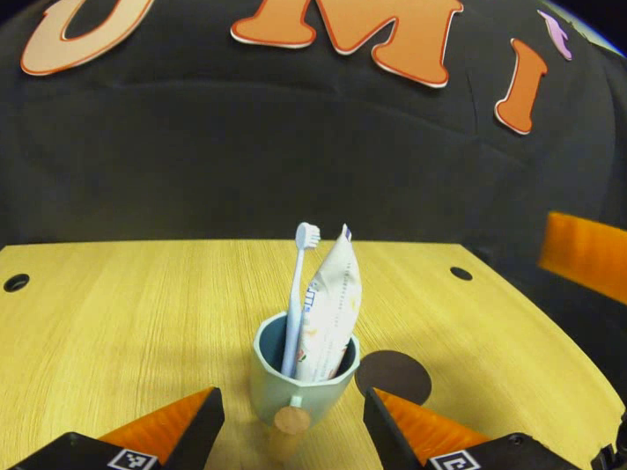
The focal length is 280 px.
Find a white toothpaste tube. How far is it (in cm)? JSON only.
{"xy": [333, 297], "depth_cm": 17.7}
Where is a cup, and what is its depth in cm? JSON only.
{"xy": [278, 392], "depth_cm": 18.4}
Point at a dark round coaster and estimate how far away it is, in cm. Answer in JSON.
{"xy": [391, 372], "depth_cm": 32.0}
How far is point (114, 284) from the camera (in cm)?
38.7
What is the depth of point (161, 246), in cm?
49.4
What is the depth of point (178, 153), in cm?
38.6
